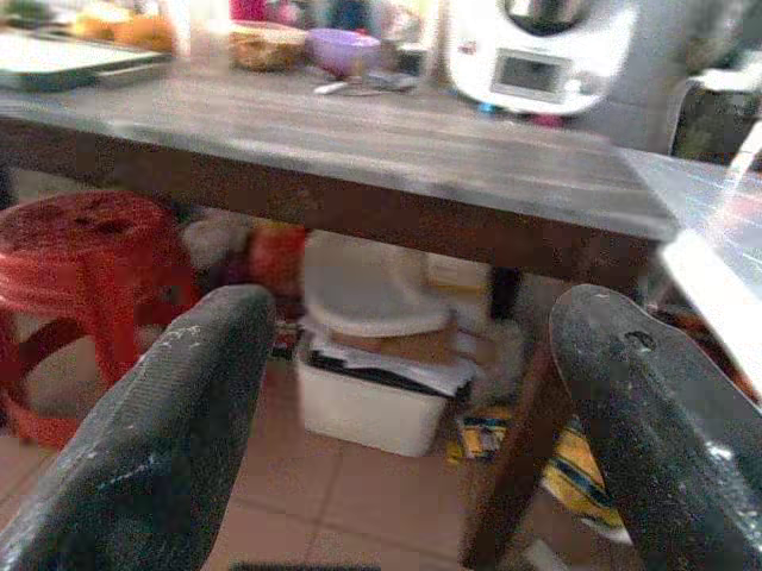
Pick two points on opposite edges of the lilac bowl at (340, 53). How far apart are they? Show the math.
Real size ≈ 13.1 cm
Edge pixels: (307, 49), (378, 58)
Size in pixels = √((378 − 307)² + (58 − 49)²) = 72 px
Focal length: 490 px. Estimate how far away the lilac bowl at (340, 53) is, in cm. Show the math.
Distance = focal length × real size / size in pixels = 490 × 13.1 / 72 = 89.2 cm
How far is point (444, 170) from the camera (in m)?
0.50
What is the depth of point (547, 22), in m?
0.78
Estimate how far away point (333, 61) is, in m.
0.87
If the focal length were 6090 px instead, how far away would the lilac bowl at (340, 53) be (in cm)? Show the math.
Distance = focal length × real size / size in pixels = 6090 × 13.1 / 72 = 1108.0 cm
